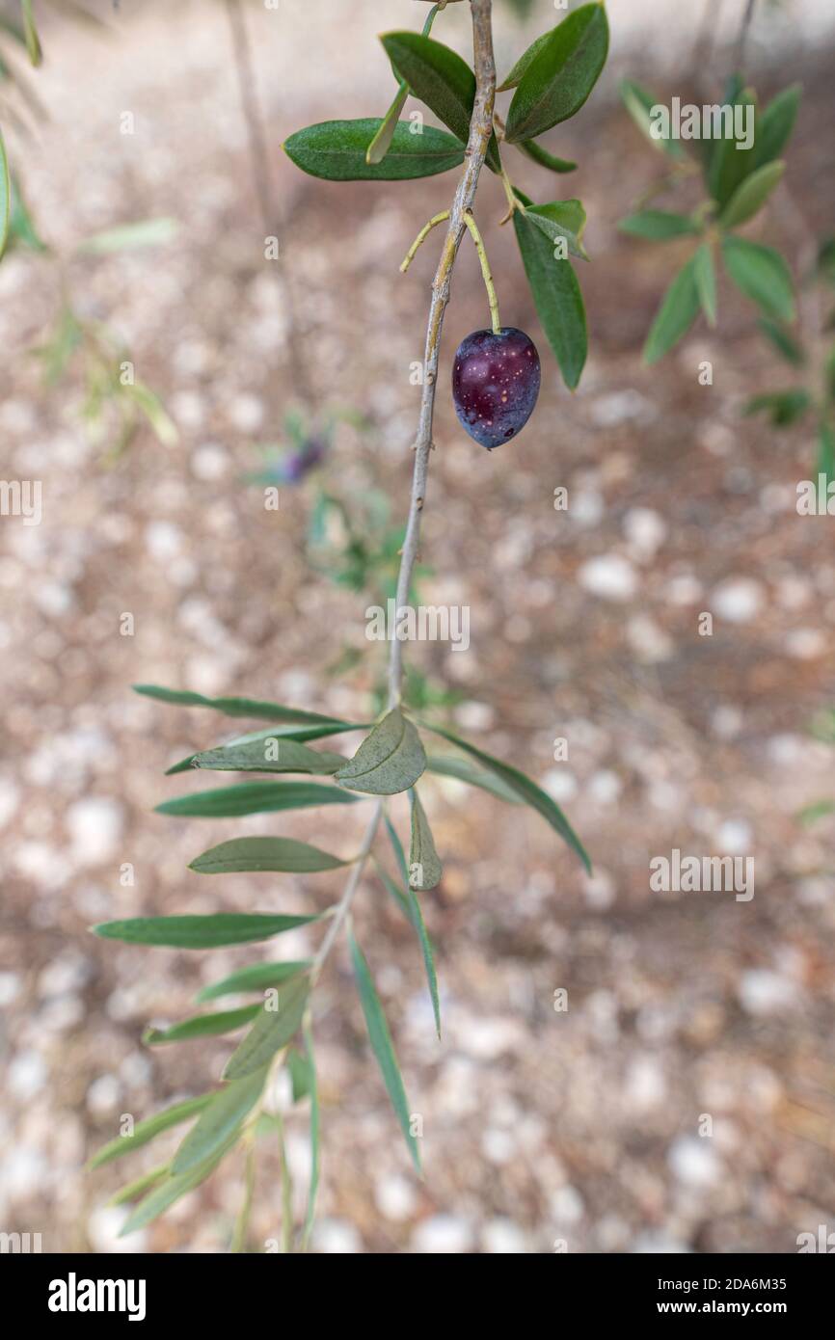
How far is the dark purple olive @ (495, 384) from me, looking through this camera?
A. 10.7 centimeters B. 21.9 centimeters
B
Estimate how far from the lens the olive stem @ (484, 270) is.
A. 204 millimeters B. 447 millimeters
A
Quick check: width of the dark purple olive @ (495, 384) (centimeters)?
1.4 centimeters
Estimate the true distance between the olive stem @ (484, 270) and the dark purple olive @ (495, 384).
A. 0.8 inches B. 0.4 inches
A
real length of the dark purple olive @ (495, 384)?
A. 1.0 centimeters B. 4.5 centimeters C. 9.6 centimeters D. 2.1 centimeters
D
